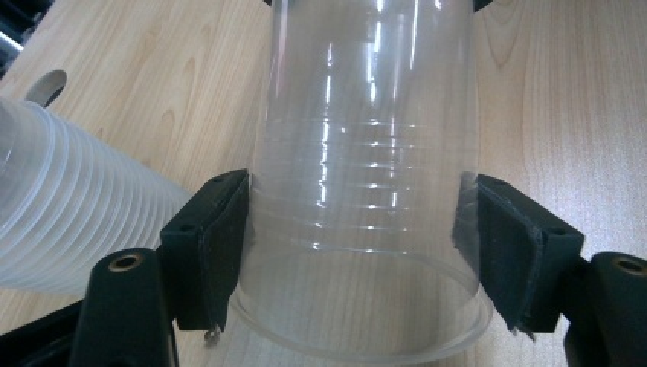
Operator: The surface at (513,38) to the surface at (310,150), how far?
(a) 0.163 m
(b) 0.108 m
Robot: a
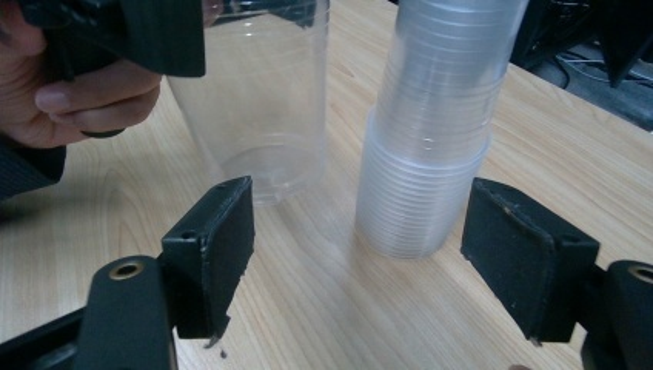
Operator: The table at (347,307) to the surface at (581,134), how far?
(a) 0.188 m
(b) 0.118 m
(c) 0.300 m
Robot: c
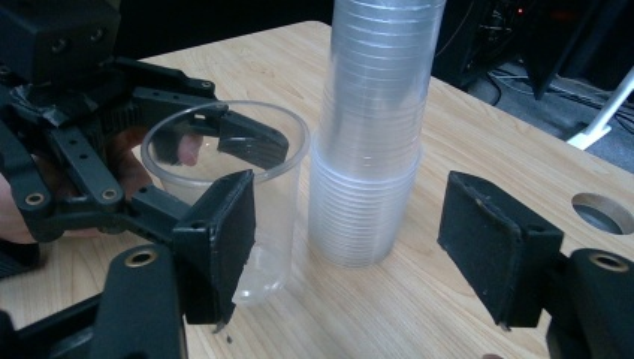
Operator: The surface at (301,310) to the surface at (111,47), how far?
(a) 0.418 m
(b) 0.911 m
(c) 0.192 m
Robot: c
